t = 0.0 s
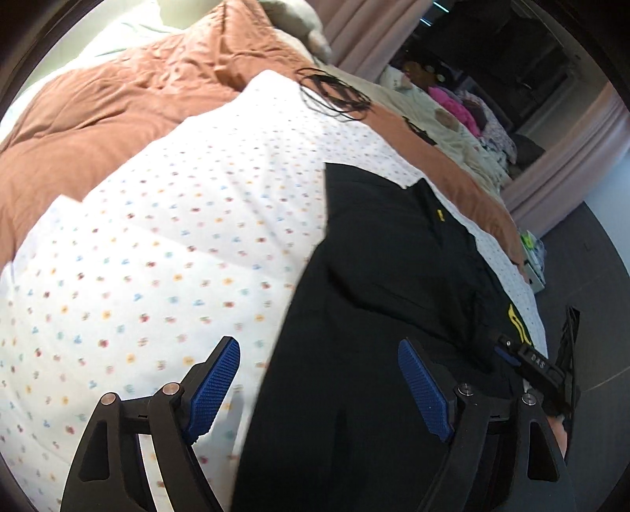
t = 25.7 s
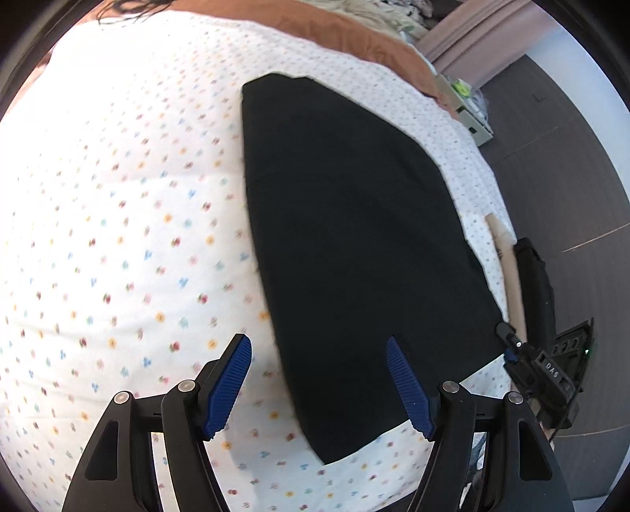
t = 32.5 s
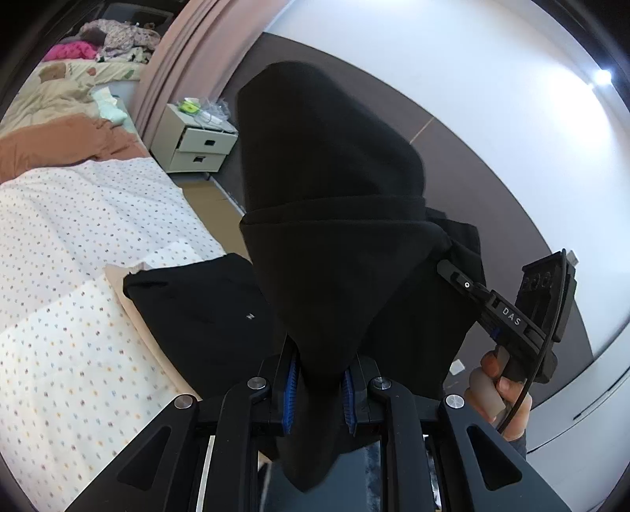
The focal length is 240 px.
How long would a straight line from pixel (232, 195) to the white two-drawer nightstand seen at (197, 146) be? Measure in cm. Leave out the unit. 47.7
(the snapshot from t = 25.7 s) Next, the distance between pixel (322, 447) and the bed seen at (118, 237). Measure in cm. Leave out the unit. 24.7
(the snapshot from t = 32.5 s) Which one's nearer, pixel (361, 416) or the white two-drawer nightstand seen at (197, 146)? pixel (361, 416)
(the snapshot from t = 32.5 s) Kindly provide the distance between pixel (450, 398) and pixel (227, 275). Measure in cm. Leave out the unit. 44.7
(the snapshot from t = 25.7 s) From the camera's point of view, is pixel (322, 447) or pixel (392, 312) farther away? pixel (392, 312)
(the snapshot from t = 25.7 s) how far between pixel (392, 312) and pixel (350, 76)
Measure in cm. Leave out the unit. 53.6
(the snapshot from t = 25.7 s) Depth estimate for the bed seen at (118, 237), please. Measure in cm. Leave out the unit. 15.6
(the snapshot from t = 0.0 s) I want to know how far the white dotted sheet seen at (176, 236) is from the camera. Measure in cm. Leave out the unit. 22.6
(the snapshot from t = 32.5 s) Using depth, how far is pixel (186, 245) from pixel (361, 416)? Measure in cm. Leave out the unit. 59.5
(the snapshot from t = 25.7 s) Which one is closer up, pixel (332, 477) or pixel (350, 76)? pixel (332, 477)
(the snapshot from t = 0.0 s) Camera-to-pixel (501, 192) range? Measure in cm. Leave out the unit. 132.5
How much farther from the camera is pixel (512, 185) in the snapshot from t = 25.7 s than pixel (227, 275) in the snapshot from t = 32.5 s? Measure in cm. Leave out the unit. 71.8
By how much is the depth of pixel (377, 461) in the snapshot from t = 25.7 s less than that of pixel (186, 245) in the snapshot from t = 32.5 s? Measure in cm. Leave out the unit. 35.5
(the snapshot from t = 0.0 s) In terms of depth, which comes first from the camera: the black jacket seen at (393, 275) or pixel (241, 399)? pixel (241, 399)
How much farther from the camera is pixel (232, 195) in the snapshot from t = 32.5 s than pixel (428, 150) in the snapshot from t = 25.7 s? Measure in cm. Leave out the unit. 118.8
